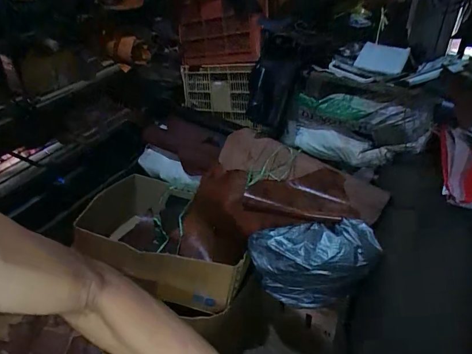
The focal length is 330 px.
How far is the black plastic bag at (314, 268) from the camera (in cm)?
113.3
